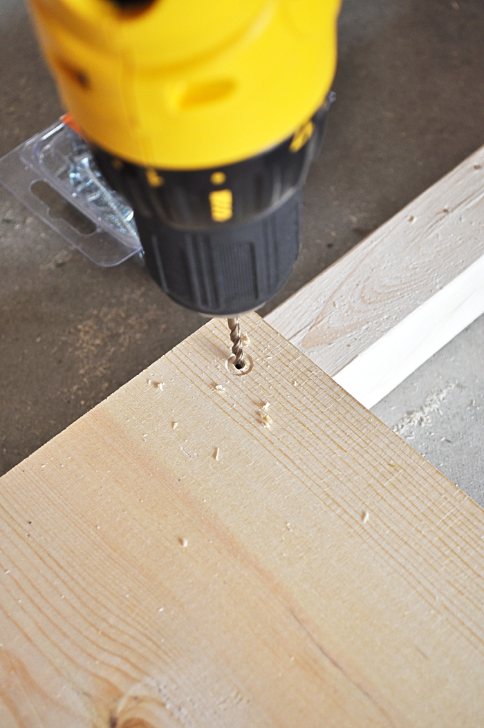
**Question:** what is distance of the black drill chuck at (222,223) to the camera
(in m) Format: JSON
**Answer:** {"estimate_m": 0.302}

**Question:** How much is the width of the black drill chuck at (222,223), in m? Format: JSON
**Answer:** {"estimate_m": 0.044}

**Question:** Tell me the distance from the viewpoint to the drill bit at (236,342). (in m) Format: JSON
**Answer:** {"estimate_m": 0.406}

**Question:** Distance from the black drill chuck at (222,223) to the drill bit at (236,342), in m? Format: JSON
**Answer:** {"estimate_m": 0.109}

